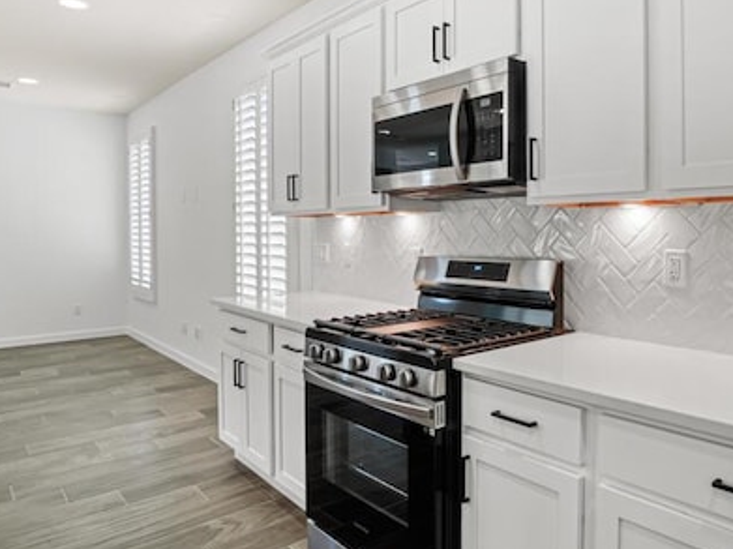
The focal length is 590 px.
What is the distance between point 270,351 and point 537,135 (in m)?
1.72

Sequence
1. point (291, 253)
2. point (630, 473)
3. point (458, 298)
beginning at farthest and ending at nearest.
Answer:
1. point (291, 253)
2. point (458, 298)
3. point (630, 473)

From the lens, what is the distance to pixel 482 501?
183 centimetres

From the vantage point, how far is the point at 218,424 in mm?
4136

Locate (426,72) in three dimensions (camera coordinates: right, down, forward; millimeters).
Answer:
(257, -861, 2422)

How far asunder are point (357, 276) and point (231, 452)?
135 cm

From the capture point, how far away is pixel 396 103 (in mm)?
2539

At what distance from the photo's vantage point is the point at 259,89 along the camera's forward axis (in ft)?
14.5

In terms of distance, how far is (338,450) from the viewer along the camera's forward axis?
2426mm

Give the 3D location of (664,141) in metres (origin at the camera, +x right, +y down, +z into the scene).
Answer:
(0.87, -0.39, 1.58)

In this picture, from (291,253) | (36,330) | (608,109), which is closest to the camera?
(608,109)

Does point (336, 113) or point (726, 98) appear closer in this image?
point (726, 98)

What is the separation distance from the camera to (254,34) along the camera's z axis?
4.53 metres

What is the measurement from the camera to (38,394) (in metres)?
5.42

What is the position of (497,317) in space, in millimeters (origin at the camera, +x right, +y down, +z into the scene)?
(558, 181, 2440)

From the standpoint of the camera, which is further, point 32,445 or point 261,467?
point 32,445

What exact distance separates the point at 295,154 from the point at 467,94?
4.98 ft

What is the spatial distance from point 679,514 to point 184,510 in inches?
98.5

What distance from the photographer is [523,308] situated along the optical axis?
233 cm

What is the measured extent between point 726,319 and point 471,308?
1.07 meters

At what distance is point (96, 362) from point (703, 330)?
19.9 ft

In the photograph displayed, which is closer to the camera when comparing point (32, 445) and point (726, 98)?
point (726, 98)

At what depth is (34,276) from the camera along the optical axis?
744 centimetres
